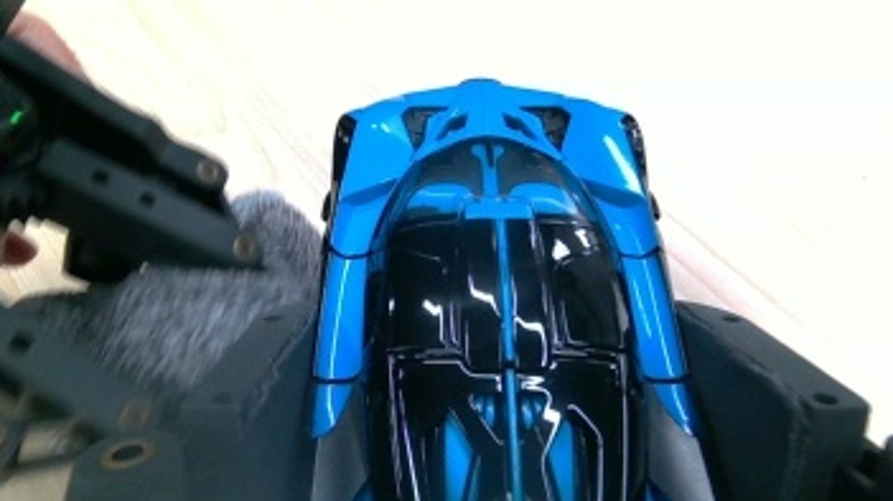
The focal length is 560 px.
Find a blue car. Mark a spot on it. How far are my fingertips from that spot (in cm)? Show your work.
Where the fingertips would meet: at (488, 336), depth ≈ 11.2 cm
Blue car: at (499, 357), depth ≈ 7.3 cm
Ahead = object depth - fingertip depth = 7.3 - 11.2 = -3.9 cm
Right of the fingertips ≈ -0.2 cm
Down from the fingertips ≈ 0.0 cm
Distance = √(ahead² + right² + down²) = √((-3.9)² + (-0.2)² + 0.0²) = 3.9 cm
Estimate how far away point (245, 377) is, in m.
0.067
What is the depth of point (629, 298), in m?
0.082
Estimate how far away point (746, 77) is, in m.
0.276
